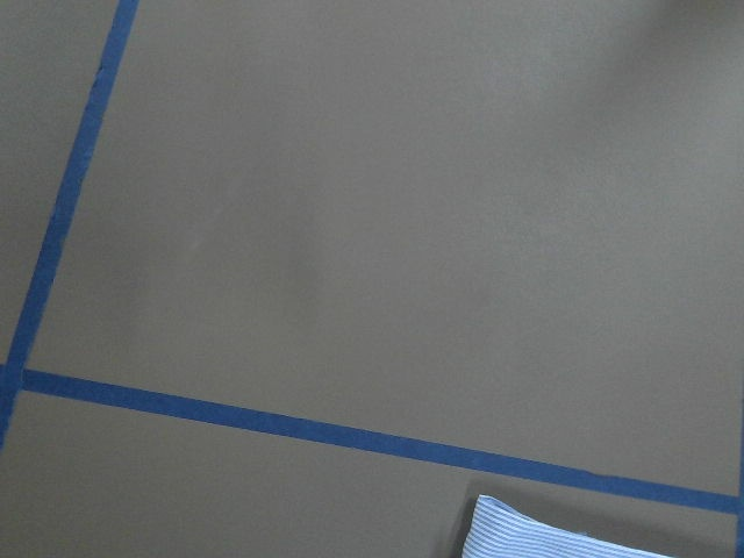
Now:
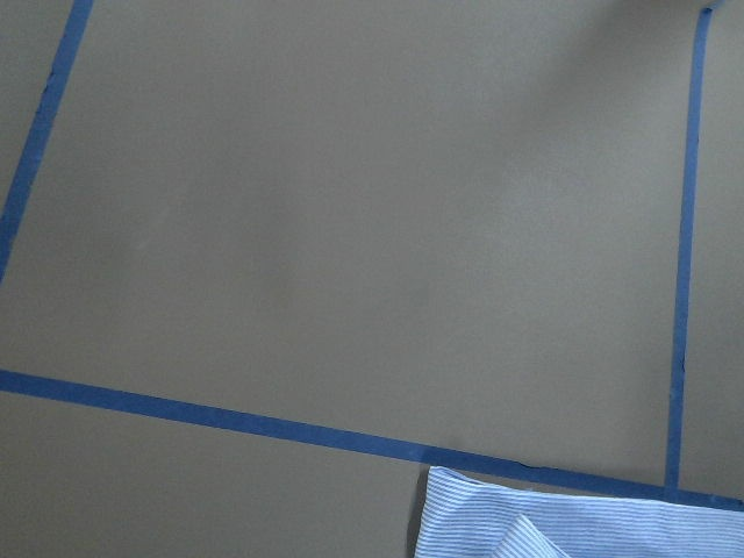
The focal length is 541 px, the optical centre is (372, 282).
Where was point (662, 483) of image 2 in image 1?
[736, 493]
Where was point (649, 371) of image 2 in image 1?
[721, 374]
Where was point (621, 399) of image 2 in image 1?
[692, 404]
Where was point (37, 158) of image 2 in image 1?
[87, 155]
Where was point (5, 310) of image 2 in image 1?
[55, 312]
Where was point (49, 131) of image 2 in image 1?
[98, 128]
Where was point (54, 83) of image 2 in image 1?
[102, 78]
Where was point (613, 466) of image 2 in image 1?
[685, 476]
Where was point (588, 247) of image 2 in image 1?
[654, 243]
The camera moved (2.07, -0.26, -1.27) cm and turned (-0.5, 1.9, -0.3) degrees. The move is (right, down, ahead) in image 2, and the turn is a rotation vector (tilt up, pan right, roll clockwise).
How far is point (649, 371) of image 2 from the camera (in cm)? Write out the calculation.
Same point in image 1: (721, 374)
Lens distortion: small
Without the rotation = (721, 374) rotated by (0.5, -1.9, 0.3) degrees = (695, 369)
Parallax in x = 695 - 649 = 46 px
Pixels from centre = 695 - 372 = 323 px
Depth = (focal length · move right - pixels from centre · move ahead) / parallax = (541 · 2.07 - 323 · (-1.27)) / 46 = (1119.87 - (-410.21)) / 46 = 1530.08 / 46 = 33.3 cm
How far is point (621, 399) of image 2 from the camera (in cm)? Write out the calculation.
Same point in image 1: (692, 404)
Lens distortion: small
Without the rotation = (692, 404) rotated by (0.5, -1.9, 0.3) degrees = (667, 398)
Parallax in x = 667 - 621 = 46 px
Pixels from centre = 667 - 372 = 295 px
Depth = (focal length · move right - pixels from centre · move ahead) / parallax = (541 · 2.07 - 295 · (-1.27)) / 46 = (1119.87 - (-374.65)) / 46 = 1494.52 / 46 = 32.5 cm
